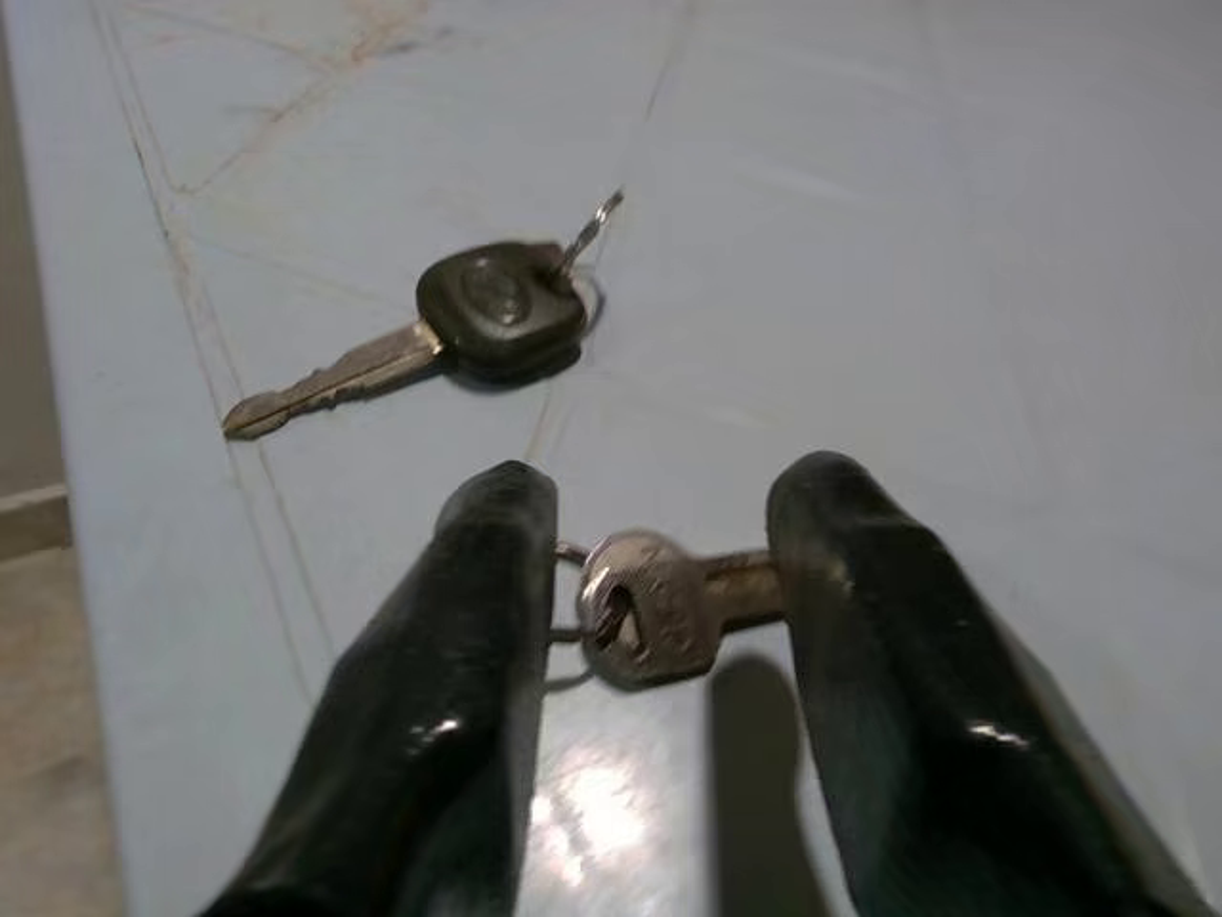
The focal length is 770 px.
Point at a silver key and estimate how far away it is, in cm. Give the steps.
Position in the image: (659, 602)
Opposite edges: (662, 536), (686, 679)
Apparent span = √((686 - 662)² + (679 - 536)²) = 145 px
Actual span ≈ 2.5 cm
Distance from the camera = focal length · actual span / apparent span = 770 · 2.5 / 145 = 13.3 cm
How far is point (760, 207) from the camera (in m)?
0.219
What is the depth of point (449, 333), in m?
0.154
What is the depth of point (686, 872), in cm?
10.1
